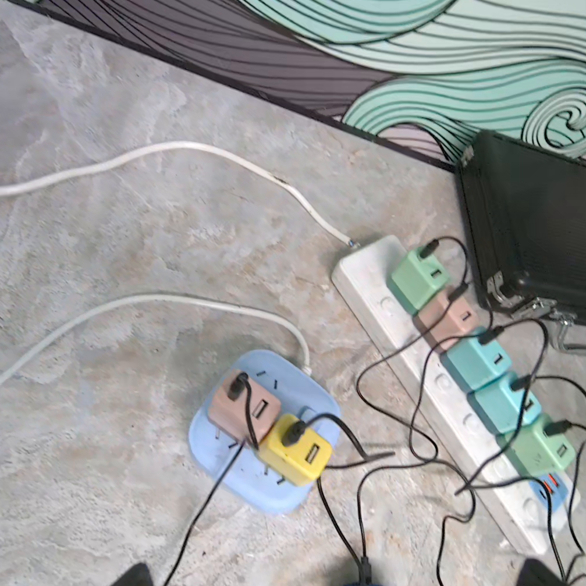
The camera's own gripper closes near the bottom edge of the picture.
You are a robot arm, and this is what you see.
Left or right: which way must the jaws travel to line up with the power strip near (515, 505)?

For the power strip near (515, 505), it's right.

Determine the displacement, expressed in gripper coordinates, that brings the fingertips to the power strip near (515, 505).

Shift 6.0 inches right, 6.8 inches down and 7.1 inches forward.

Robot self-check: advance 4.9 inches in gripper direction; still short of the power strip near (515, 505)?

Yes

